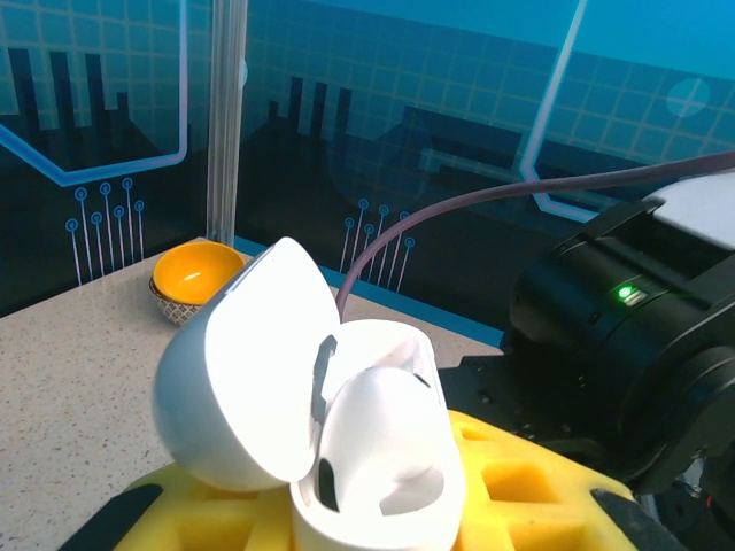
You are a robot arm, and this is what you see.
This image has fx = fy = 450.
Operator: Does the glossy white charging case at (384, 459) lie farther from the camera than point (496, 79)?
Robot: no
Operator: When you look at this photo, can you tell me which of the two, point (198, 62) or point (192, 312), is positioned farther away from the camera that took it? Answer in a sentence.
Robot: I think point (198, 62).
Operator: Give the 3D distance separating point (198, 62) and the glossy white charging case at (384, 459). Tell me briefly.
Robot: roughly 0.772 m
